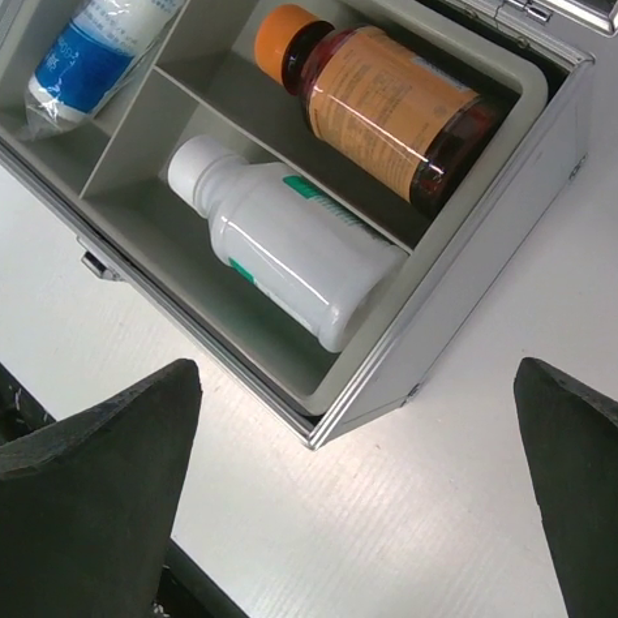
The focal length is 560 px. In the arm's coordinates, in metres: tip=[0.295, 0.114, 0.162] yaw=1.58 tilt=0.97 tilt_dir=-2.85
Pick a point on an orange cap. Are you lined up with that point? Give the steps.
Orange cap: pixel (291, 17)
Where the gripper would land if it went straight down: (471, 344)
Gap right in the picture ~ -0.046 m
Gap up in the picture ~ 0.128 m
Picture right, in the arm's axes = (cos(yaw), sin(yaw)) = (cos(1.58), sin(1.58)) = (-0.009, 1.000)
Picture up, in the arm's axes = (-sin(yaw), cos(yaw)) = (-1.000, -0.009)
Move = gap right * picture right + gap up * picture up = -0.046 * (-0.009, 1.000) + 0.128 * (-1.000, -0.009) = (-0.128, -0.047) m
Target = tip + move = (0.295, 0.114) + (-0.128, -0.047) = (0.167, 0.067) m
Length of the move = sqrt((-0.128)**2 + (-0.047)**2) = 0.136 m
Lined up (within 0.02 m)? 0.136 >= 0.02, so no
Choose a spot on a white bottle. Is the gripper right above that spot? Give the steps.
White bottle: pixel (299, 245)
Where the gripper would land if it went straight down: (471, 344)
Gap right in the picture ~ -0.039 m
Gap up in the picture ~ 0.040 m
Picture right, in the arm's axes = (cos(yaw), sin(yaw)) = (cos(1.58), sin(1.58)) = (-0.009, 1.000)
Picture up, in the arm's axes = (-sin(yaw), cos(yaw)) = (-1.000, -0.009)
Move = gap right * picture right + gap up * picture up = -0.039 * (-0.009, 1.000) + 0.040 * (-1.000, -0.009) = (-0.040, -0.039) m
Target = tip + move = (0.295, 0.114) + (-0.040, -0.039) = (0.255, 0.075) m
Length of the move = sqrt((-0.040)**2 + (-0.039)**2) = 0.056 m
Lined up (within 0.02 m)? 0.056 >= 0.02, so no
